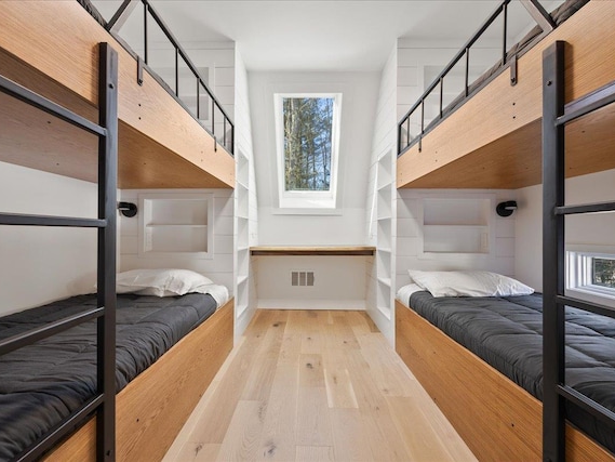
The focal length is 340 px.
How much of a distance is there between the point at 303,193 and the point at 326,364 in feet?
8.38

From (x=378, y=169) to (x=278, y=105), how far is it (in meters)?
1.40

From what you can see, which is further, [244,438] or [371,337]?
[371,337]

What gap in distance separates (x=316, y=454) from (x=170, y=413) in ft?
2.27

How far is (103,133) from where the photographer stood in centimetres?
99

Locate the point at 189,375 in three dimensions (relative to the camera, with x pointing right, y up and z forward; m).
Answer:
(-0.64, -0.79, 1.85)

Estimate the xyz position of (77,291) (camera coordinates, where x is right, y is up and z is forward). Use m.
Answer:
(-1.79, -0.47, 2.61)

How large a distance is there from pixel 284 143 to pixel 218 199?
5.14 feet

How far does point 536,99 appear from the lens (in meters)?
1.17

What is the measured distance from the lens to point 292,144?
4.41 m

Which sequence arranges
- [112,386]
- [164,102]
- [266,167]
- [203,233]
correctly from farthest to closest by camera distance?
[266,167], [203,233], [164,102], [112,386]

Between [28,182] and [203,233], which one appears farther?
[203,233]

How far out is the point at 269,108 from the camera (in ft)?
12.8

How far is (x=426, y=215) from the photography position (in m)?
3.51

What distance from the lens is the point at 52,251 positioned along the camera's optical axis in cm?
238

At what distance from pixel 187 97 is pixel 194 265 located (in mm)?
1729

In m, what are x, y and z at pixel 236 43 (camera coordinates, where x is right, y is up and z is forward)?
(-0.67, 1.74, 3.16)

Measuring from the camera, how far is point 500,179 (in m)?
2.61

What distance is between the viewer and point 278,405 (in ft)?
6.44

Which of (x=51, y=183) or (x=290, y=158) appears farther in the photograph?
(x=290, y=158)

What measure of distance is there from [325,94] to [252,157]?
3.65 ft

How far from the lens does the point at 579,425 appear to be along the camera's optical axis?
3.12 feet

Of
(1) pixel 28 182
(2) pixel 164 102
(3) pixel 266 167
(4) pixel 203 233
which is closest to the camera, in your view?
(2) pixel 164 102
